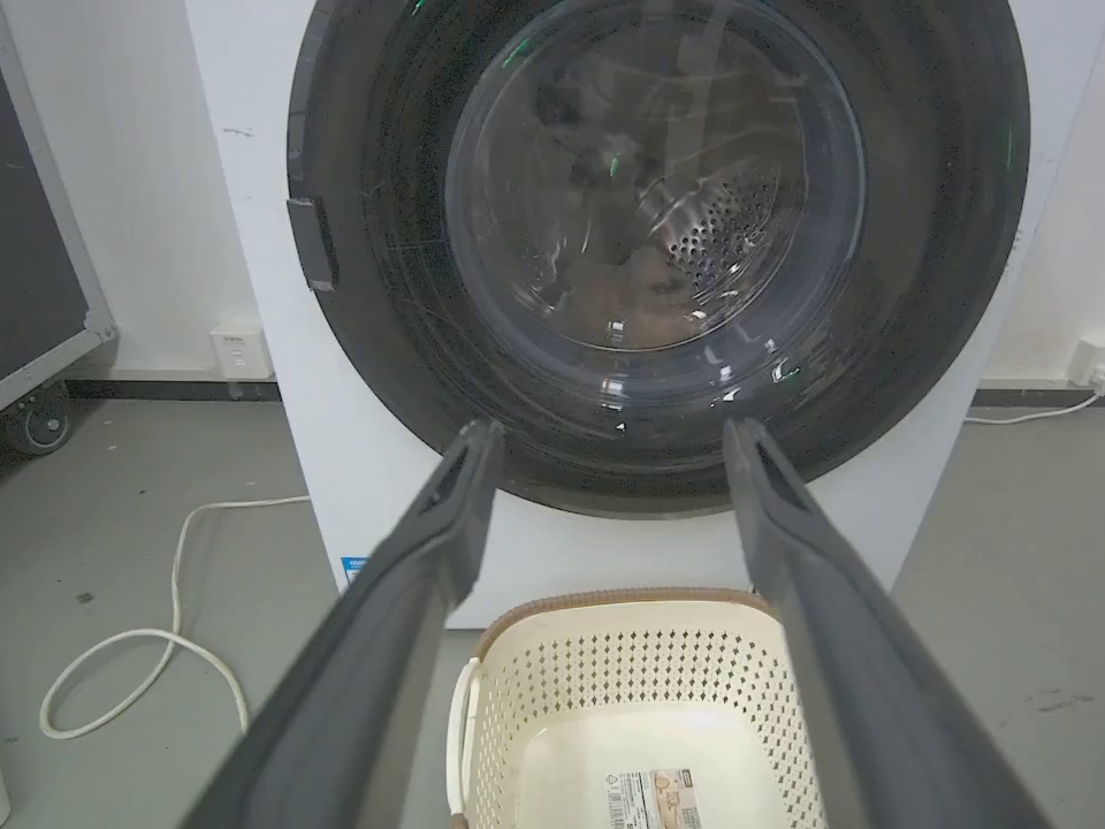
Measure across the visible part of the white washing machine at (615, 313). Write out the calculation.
Actual size ≈ 59.7 cm
Endpoints: (261, 313), (1003, 313)
Apparent size = 1003 - 261 = 742 px
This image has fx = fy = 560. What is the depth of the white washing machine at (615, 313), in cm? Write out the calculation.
Depth = focal length × actual size / apparent size = 560 × 59.7 / 742 = 45.1 cm
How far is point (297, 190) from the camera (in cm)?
36.5
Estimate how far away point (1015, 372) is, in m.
1.139
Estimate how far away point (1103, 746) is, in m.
0.571
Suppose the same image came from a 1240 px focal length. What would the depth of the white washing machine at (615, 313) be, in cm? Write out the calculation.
Depth = focal length × actual size / apparent size = 1240 × 59.7 / 742 = 99.8 cm
